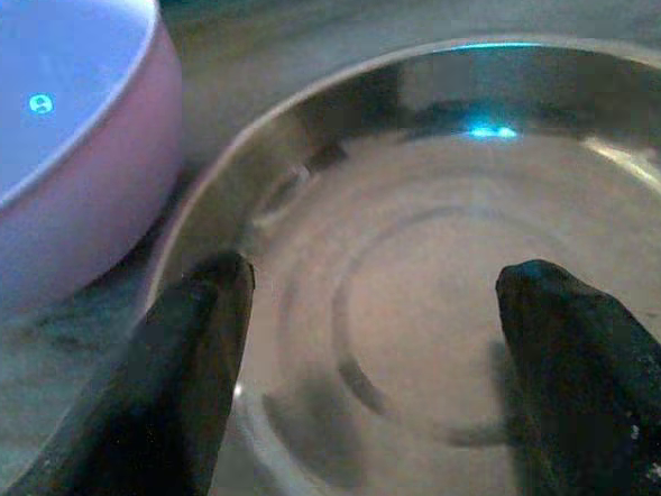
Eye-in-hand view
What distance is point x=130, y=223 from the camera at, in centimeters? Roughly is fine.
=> Roughly 14 cm.
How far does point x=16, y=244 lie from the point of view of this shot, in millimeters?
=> Roughly 108 mm.
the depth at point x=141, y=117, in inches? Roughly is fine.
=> Roughly 5 in.
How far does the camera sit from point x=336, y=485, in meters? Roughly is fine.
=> Roughly 0.10 m.
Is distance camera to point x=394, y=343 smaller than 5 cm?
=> No.
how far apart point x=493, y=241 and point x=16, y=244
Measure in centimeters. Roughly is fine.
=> Roughly 13 cm.
